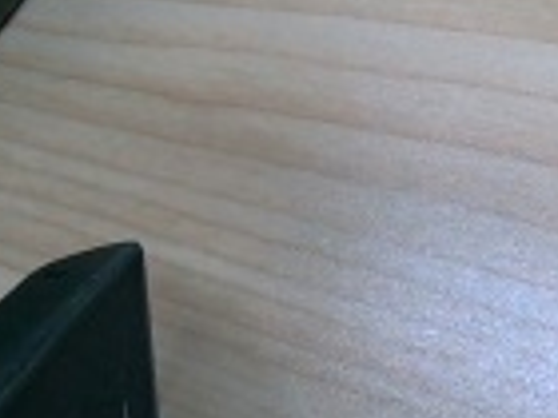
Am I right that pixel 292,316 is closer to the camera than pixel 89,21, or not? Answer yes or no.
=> yes
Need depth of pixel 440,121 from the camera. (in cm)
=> 12.3 centimetres
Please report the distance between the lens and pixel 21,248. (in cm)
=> 12.1 centimetres
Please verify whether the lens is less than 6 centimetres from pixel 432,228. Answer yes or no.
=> no
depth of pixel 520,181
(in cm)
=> 11.6 centimetres
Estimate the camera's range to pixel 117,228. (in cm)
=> 12.0 centimetres
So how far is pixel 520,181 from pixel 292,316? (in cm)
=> 3.6 centimetres
